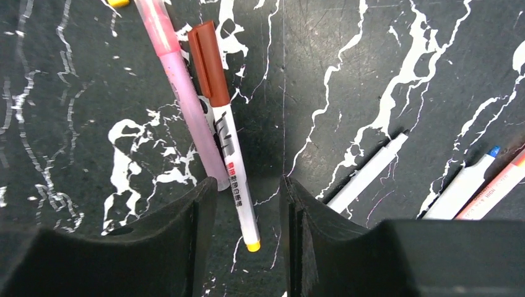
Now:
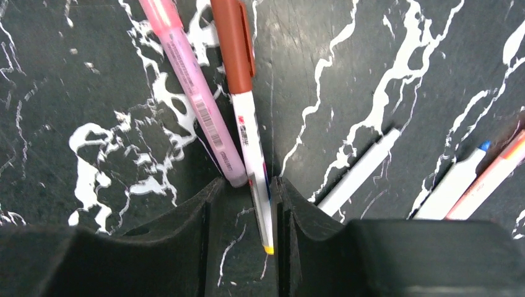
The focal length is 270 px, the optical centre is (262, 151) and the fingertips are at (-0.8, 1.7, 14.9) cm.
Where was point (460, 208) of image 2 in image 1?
[469, 212]
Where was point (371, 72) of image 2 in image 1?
[378, 78]
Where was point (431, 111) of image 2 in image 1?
[438, 115]
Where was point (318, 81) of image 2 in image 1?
[327, 86]
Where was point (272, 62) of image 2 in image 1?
[284, 68]
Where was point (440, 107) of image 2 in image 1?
[447, 112]
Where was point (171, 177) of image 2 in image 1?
[192, 168]
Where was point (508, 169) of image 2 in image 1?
[519, 176]
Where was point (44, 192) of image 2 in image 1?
[86, 177]
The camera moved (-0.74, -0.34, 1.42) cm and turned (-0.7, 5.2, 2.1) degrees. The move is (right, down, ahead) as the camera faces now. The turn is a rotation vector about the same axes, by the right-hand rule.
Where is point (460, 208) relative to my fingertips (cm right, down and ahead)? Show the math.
Same point in image 1: (469, 212)
Lens distortion: small
Corrected for the turn = (469, 212) rotated by (0.7, -5.2, -2.1) degrees = (434, 198)
Shift in x = 434 - 460 = -26 px
Pixels from centre = 434 - 262 = 172 px
Depth = (focal length · move right - pixels from centre · move ahead) / shift = (270 · (-0.74) - 172 · 1.42) / (-26) = (-199.8 - 244.24) / (-26) = -444.04 / (-26) = 17.1 cm
Right of the camera ≈ 12.8 cm
Down from the camera ≈ 3.7 cm
Offset = (right, down, depth) - fingertips = (12.8, 3.7, 17.1) - (-0.8, 1.7, 14.9) = (13.6, 2.0, 2.2) cm
Between the fingers? no
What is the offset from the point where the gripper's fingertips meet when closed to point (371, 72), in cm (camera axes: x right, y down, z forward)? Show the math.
Same point in image 1: (378, 78)
Lens distortion: small
Corrected for the turn = (378, 78) rotated by (0.7, -5.2, -2.1) degrees = (348, 73)
Shift in x = 348 - 371 = -23 px
Pixels from centre = 348 - 262 = 86 px
Depth = (focal length · move right - pixels from centre · move ahead) / shift = (270 · (-0.74) - 86 · 1.42) / (-23) = (-199.8 - 122.12) / (-23) = -321.92 / (-23) = 14.0 cm
Right of the camera = (x - centre x) · depth / focal length = (371 - 262) · 14.0 / 270 = 5.7 cm
Down from the camera = (y - centre y) · depth / focal length = (72 - 151) · 14.0 / 270 = -4.1 cm
Offset = (right, down, depth) - fingertips = (5.7, -4.1, 14.0) - (-0.8, 1.7, 14.9) = (6.5, -5.8, -0.9) cm
Between the fingers? no
